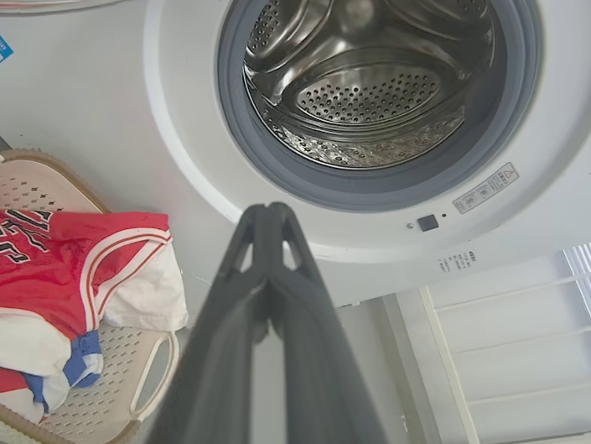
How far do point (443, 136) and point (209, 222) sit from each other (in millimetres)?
332

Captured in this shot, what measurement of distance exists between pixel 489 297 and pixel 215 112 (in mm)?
1577

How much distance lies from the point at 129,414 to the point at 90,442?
0.05m

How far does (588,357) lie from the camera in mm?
1497

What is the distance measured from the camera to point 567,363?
1.53 m

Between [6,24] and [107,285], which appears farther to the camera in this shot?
[107,285]

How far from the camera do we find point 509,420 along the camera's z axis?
1.60m

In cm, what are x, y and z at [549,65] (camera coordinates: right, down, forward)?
(26.2, -16.1, 41.1)

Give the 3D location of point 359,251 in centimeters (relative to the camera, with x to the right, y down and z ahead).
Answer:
(9.0, 4.2, 59.8)

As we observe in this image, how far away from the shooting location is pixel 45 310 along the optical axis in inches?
18.31

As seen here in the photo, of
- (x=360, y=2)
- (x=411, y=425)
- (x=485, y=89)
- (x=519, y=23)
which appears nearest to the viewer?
(x=519, y=23)

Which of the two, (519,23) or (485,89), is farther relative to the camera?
(485,89)

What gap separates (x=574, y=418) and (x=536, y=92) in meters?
1.53

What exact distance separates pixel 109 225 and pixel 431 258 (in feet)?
1.40

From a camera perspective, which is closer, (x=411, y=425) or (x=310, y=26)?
(x=310, y=26)

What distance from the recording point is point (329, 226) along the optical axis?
22.87 inches

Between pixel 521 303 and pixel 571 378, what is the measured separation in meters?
0.30

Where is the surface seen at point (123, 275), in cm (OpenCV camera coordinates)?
(-22.3, 6.9, 53.0)

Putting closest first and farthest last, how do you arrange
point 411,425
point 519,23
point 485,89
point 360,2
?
point 519,23 < point 485,89 < point 360,2 < point 411,425

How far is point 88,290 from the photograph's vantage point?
0.53 meters

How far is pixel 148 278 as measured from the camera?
0.55 m

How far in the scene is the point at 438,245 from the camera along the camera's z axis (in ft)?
1.87

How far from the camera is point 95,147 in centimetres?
51.6
